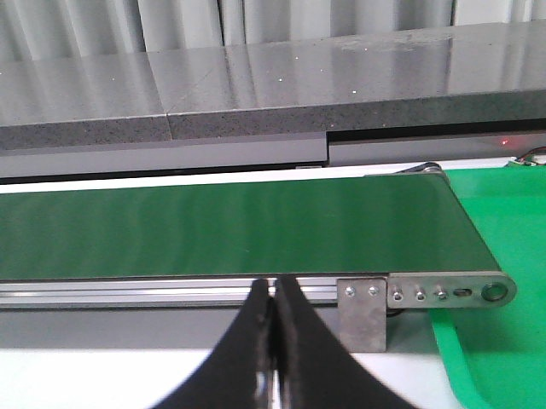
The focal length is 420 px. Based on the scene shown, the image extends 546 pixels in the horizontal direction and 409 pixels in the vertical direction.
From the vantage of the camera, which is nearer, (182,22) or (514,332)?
(514,332)

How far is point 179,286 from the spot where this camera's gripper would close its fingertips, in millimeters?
207

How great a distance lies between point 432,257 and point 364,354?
0.090m

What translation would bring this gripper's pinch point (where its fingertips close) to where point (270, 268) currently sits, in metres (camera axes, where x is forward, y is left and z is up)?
(0.188, 0.003, -0.022)

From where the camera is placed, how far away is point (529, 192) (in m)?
0.481

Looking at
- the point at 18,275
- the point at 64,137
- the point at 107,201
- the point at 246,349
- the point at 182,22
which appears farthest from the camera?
the point at 182,22

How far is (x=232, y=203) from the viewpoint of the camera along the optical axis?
397mm

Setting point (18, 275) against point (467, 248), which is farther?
point (18, 275)

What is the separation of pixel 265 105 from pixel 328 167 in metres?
0.129

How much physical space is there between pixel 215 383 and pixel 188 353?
0.950 ft

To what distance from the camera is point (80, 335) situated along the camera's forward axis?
0.363 m

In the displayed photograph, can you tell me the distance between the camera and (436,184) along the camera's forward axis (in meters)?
0.392

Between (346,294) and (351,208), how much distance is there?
0.312 feet

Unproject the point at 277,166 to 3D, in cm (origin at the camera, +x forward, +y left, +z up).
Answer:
(62.8, -1.1, 4.2)

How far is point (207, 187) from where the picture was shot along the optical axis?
1.410 ft

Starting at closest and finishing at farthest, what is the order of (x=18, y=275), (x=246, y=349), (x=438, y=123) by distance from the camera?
(x=246, y=349), (x=18, y=275), (x=438, y=123)

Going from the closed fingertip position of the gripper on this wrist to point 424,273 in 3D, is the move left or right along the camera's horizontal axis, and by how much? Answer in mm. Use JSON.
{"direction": "right", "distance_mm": 100}

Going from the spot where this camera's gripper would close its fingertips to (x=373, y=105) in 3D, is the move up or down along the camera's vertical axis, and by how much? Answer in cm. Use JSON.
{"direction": "up", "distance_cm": 15.0}

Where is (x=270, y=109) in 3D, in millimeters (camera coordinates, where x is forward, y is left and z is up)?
(569, -1, 116)

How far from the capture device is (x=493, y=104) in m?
0.540

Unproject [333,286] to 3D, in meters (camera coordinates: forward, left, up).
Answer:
(0.296, -0.045, -0.065)

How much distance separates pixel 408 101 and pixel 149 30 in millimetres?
865

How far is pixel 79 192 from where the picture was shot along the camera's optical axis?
0.448 m

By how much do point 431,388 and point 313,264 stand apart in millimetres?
114

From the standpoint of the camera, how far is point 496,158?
0.588 m

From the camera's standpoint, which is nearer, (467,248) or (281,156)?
(467,248)

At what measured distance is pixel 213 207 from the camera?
0.392 metres
